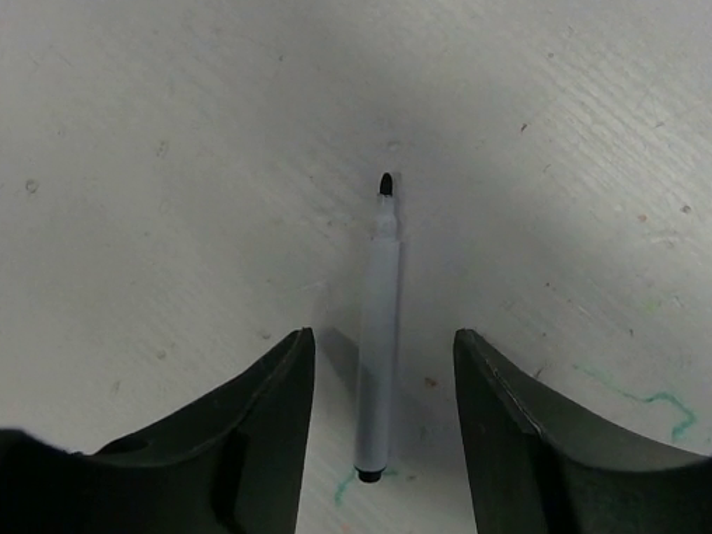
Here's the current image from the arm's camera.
Of point (452, 115) and point (330, 485), which is a longer way from the camera?
1: point (330, 485) 2: point (452, 115)
1
Estimate how far from the lens the grey-barrelled pen near (379, 327) is.
1: 0.16 m 2: 0.08 m
1
Could you figure out which of point (397, 224) and point (227, 529) is farther away?
1: point (227, 529) 2: point (397, 224)
2
Please tell me the depth of point (63, 131) as seen from the camera.
1: 0.17 m 2: 0.24 m 3: 0.11 m
1
Is the distance from the camera to point (121, 80) greater than the distance to point (681, 224)?
1: Yes 2: No
1
How far is the grey-barrelled pen near (379, 327) from point (681, 224)?
1: 0.33 m 2: 0.08 m 3: 0.16 m 4: 0.04 m
2
how far is point (397, 224) from point (63, 131) in real life
1: 0.10 m 2: 0.07 m 3: 0.05 m 4: 0.03 m
1
